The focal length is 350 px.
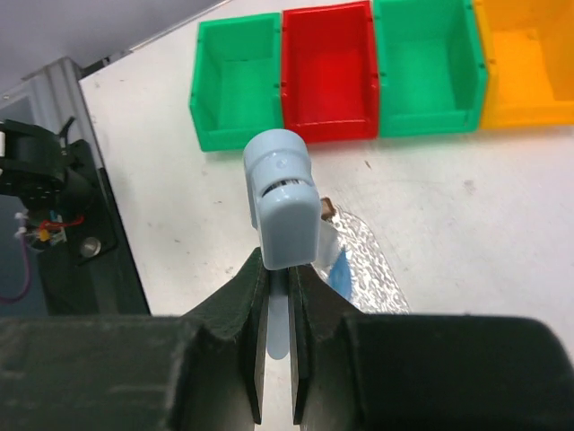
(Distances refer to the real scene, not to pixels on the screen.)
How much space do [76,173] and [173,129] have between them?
152 mm

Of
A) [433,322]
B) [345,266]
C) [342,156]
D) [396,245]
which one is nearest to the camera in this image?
[433,322]

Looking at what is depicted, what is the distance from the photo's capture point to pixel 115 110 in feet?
1.906

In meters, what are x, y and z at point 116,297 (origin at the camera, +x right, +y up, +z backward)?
(-0.229, -0.113, -0.475)

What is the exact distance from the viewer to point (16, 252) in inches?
20.69

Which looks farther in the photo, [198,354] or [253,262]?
[253,262]

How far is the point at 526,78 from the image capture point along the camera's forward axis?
0.470 m

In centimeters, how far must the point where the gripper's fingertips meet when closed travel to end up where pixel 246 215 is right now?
33.7

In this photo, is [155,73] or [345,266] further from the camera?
[155,73]

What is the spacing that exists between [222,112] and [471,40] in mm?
344

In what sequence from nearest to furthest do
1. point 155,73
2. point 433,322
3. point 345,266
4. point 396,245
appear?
point 433,322 → point 345,266 → point 396,245 → point 155,73

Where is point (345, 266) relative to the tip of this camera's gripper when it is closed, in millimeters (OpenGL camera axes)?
(52, -23, -136)

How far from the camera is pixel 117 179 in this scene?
53.7 centimetres

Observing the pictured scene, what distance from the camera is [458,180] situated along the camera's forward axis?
44.8 centimetres

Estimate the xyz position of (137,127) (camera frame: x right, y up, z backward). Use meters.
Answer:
(-0.236, 0.138, -0.562)

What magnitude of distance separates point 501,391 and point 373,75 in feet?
1.469

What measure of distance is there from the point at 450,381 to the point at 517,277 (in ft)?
1.490

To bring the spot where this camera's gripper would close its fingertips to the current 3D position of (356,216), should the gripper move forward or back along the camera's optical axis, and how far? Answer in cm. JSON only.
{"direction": "forward", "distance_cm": 30.6}

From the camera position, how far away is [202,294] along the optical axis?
45.8 centimetres

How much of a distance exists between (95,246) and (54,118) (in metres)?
0.258

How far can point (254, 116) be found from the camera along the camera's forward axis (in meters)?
0.526

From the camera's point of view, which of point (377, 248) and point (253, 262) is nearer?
point (253, 262)

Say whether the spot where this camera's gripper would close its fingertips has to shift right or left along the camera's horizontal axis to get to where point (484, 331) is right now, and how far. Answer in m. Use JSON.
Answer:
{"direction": "right", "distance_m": 0.021}

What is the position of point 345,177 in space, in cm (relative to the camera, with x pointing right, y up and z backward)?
(8.1, 5.0, -47.6)

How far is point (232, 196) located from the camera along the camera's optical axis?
496 millimetres

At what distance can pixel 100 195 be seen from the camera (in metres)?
0.521

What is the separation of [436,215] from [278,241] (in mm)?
409
